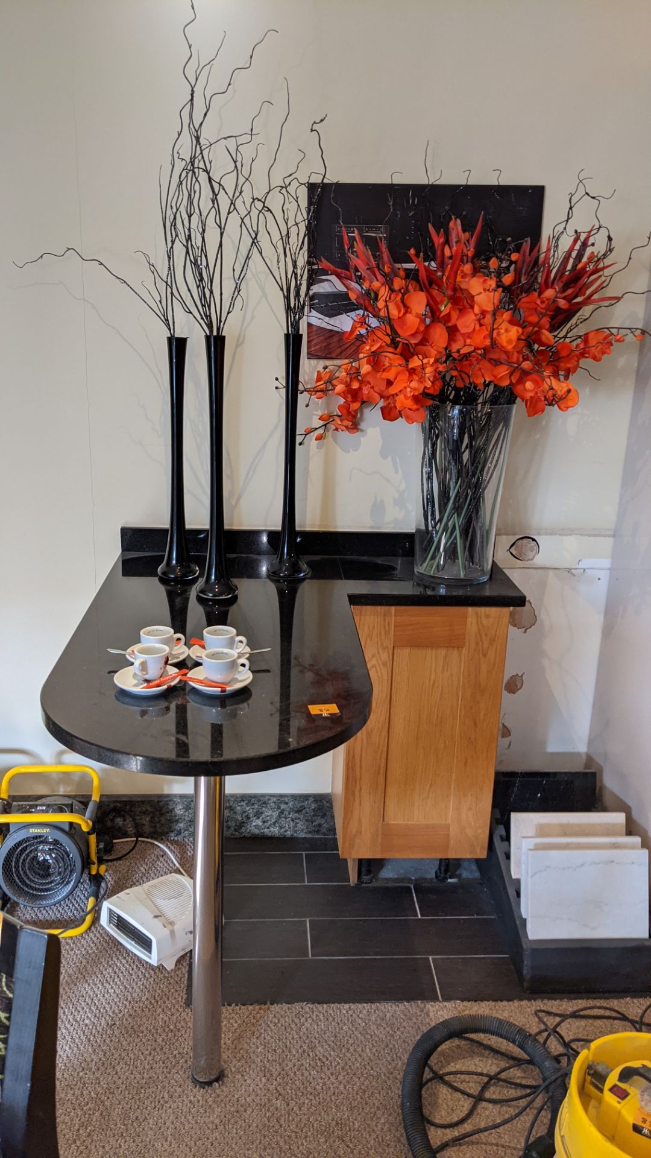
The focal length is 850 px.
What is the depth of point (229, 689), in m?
1.46
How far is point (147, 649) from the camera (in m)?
1.56
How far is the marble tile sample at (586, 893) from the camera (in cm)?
204.3
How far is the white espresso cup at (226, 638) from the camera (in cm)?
153.8
